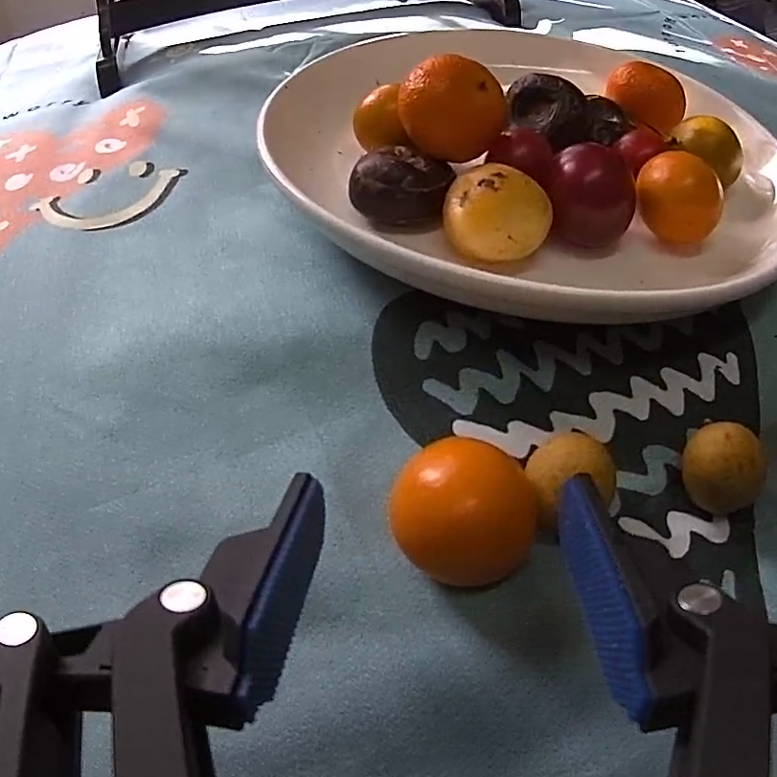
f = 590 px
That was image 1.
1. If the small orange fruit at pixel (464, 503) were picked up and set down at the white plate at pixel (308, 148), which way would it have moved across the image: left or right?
left
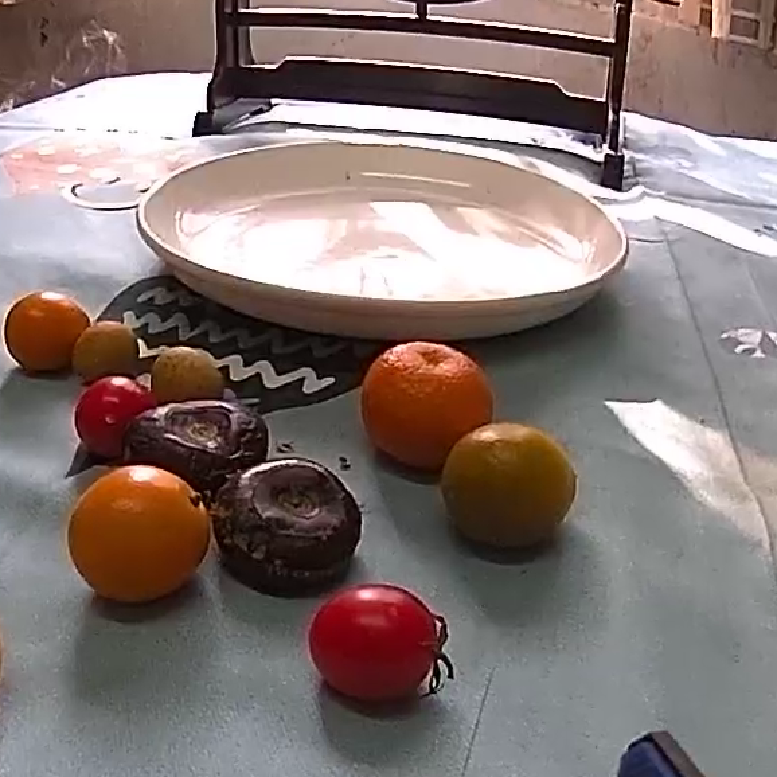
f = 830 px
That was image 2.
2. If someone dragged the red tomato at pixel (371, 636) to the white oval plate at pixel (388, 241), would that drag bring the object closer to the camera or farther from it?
farther
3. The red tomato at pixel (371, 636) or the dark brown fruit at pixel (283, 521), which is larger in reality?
dark brown fruit
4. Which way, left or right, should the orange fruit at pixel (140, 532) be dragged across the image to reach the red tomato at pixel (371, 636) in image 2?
right
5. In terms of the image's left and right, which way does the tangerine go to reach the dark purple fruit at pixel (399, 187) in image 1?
left
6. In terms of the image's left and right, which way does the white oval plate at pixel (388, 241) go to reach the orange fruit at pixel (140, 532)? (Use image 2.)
left
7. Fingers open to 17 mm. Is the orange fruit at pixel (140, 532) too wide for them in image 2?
Yes
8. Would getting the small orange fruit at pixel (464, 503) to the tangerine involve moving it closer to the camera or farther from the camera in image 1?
farther
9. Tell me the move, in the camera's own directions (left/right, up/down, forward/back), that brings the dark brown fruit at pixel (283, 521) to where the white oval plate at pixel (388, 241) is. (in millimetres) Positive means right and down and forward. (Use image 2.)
60, -152, 204
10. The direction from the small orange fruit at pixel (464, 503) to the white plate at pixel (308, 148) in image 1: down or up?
up
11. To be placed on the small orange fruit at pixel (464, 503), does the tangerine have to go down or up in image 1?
down
